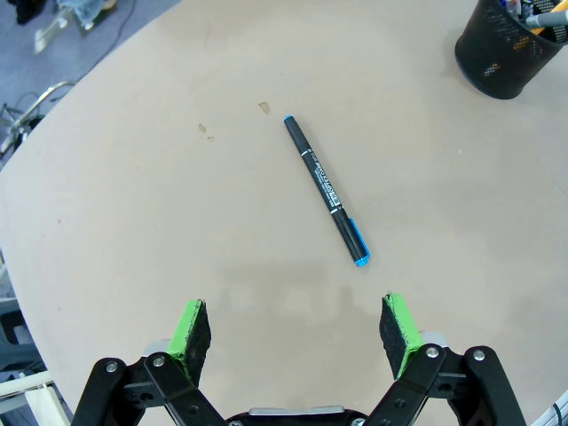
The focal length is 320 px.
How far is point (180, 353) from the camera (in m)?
0.103
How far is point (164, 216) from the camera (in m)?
0.268
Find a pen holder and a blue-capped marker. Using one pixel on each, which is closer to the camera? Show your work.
Pen holder: pixel (500, 55), depth ≈ 18.7 cm
Blue-capped marker: pixel (358, 248), depth ≈ 23.4 cm
Depths: 18.7 < 23.4
Closer to the camera: pen holder
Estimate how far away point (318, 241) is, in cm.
24.7
